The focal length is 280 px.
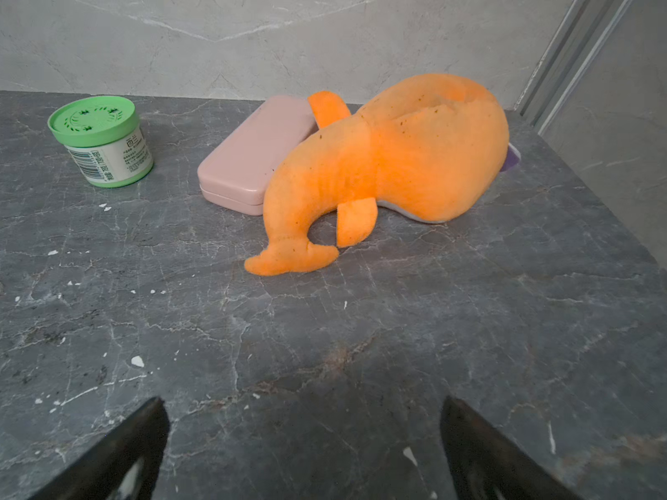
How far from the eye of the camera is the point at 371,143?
19.8cm

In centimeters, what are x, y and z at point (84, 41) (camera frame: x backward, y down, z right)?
(-32.4, -24.5, -31.4)

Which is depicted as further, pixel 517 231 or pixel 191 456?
pixel 517 231

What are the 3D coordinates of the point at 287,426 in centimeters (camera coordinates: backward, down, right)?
(-14.9, 8.9, -2.5)

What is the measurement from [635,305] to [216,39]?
1.558 feet

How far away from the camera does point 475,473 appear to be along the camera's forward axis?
8.3cm

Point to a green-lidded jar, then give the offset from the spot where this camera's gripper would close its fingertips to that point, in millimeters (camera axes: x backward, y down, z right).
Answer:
(101, 141), offset (-115, -133, -180)

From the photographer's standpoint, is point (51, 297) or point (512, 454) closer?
point (512, 454)

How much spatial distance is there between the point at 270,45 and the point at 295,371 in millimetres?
361

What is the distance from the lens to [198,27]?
32.6 cm

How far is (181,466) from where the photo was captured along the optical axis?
0.132 m

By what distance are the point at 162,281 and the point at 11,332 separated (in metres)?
0.090

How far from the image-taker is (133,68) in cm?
34.6

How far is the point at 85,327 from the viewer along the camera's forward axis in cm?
16.5

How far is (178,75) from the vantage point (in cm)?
35.6

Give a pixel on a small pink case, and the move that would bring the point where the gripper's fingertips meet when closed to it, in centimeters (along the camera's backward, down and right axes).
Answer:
(253, 151), offset (-15.3, -13.3, -6.5)

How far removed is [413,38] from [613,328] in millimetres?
342

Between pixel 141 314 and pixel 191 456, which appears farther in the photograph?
pixel 141 314

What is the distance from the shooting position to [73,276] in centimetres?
18.6

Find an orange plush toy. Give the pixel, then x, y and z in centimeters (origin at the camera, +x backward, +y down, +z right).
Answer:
[391,168], at (-19.8, -5.2, 3.9)
